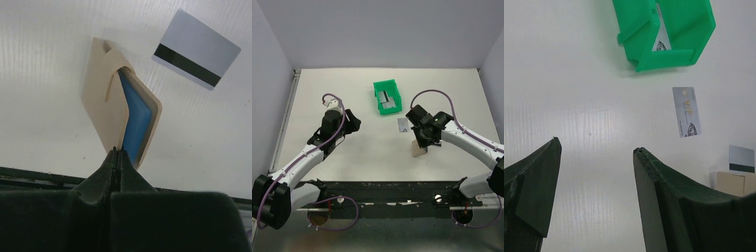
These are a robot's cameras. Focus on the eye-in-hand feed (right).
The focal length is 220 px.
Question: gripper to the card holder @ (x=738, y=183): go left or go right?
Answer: Right.

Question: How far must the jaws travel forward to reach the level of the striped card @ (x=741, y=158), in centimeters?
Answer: 14.3 cm.

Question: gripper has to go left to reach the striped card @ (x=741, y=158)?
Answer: No.

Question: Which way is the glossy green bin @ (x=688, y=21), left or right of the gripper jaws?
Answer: Right.

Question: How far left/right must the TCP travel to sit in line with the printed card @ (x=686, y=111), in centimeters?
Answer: 14.5 cm right.

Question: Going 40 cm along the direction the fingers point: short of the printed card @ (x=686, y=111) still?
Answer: No.

